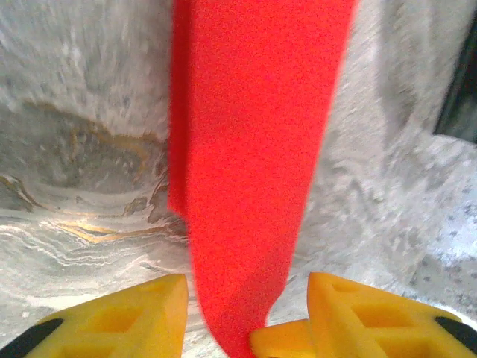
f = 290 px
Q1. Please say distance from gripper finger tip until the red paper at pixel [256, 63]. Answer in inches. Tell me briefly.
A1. About 3.4 inches from the red paper at pixel [256, 63].

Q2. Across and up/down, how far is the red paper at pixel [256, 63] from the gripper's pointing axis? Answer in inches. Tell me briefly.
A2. You'd move 0.1 inches to the right and 2.5 inches up.

